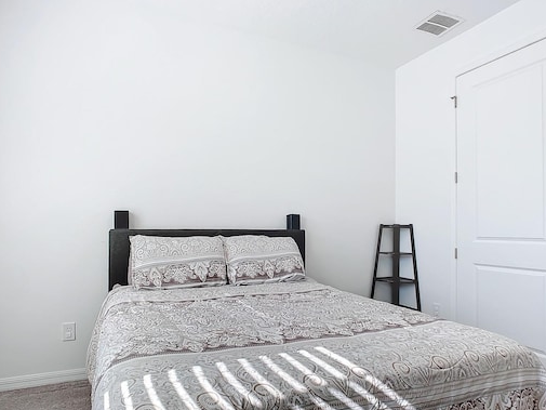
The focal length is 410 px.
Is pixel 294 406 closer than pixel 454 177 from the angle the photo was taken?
Yes

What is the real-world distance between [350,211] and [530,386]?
95.1 inches

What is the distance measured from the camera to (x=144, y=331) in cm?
146

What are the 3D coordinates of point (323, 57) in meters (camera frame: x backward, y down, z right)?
(-3.61, -1.28, 0.45)

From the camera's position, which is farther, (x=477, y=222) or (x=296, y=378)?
(x=477, y=222)

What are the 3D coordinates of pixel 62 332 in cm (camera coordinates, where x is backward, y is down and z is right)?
(-267, 83, -137)

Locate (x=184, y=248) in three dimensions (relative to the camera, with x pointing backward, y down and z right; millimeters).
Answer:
(-2637, 281, -568)

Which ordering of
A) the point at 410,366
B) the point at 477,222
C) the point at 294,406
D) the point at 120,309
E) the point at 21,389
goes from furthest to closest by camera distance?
the point at 477,222 > the point at 21,389 > the point at 120,309 > the point at 410,366 > the point at 294,406

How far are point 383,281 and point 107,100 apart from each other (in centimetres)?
268

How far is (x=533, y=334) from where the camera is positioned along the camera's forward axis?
2.59m

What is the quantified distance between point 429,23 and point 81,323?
328 centimetres

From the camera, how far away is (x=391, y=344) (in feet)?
4.30

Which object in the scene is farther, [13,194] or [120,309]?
[13,194]

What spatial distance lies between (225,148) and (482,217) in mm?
2034

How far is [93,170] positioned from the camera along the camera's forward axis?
2.82 meters

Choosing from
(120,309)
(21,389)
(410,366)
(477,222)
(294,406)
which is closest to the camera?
(294,406)

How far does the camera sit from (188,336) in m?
1.40

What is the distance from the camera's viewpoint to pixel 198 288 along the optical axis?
8.15 ft

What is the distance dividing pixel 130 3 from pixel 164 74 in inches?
19.9

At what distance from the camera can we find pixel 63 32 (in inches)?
111

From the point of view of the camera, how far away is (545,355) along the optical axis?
251 centimetres

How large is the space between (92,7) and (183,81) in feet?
2.42

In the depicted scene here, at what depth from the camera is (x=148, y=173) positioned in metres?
2.96
